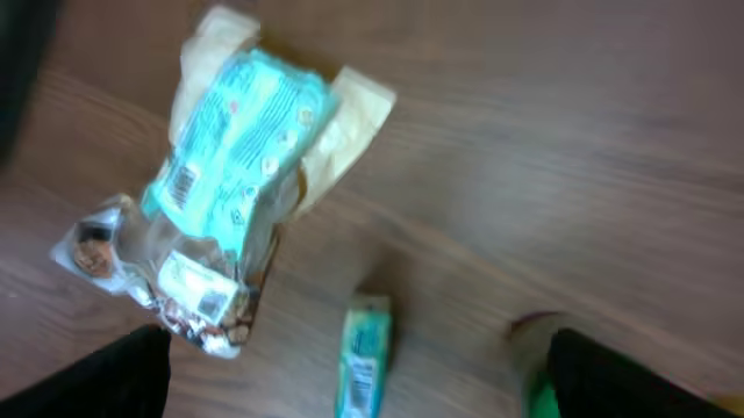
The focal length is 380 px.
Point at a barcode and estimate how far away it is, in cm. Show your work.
Position in the image: (184, 179)
Endpoints: (174, 201), (188, 168)
Apparent size = √((188 − 174)² + (201 − 168)²) = 36 px
Physical size ≈ 2.1 cm
Depth = focal length × physical size ÷ apparent size = 380 × 2.1 ÷ 36 = 22.2 cm
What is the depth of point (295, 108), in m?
0.230
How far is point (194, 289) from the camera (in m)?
0.250
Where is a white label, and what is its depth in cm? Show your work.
Position in the image: (202, 290)
Endpoints: (160, 270), (228, 305)
Apparent size = √((228 − 160)² + (305 − 270)²) = 76 px
Physical size ≈ 5.0 cm
Depth = focal length × physical size ÷ apparent size = 380 × 5.0 ÷ 76 = 25.0 cm
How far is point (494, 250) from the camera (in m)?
0.252
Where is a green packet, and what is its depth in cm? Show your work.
Position in the image: (365, 338)
Endpoints: (341, 354), (386, 359)
Apparent size = √((386 − 341)² + (359 − 354)²) = 45 px
Physical size ≈ 2.6 cm
Depth = focal length × physical size ÷ apparent size = 380 × 2.6 ÷ 45 = 22.0 cm
